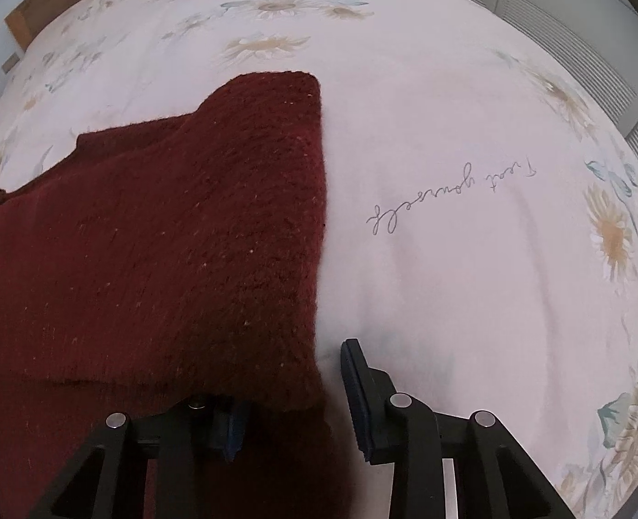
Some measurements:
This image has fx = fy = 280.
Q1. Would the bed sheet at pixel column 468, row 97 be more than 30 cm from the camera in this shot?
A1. No

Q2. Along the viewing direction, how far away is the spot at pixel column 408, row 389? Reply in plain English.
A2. 11.0 cm.

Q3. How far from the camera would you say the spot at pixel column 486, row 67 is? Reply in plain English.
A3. It's 19.8 cm away.

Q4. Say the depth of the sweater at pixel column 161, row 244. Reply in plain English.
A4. Estimated at 11.1 cm.

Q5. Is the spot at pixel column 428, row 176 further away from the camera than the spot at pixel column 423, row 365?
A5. Yes

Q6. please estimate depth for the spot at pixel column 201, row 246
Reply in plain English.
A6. Depth: 10.7 cm.

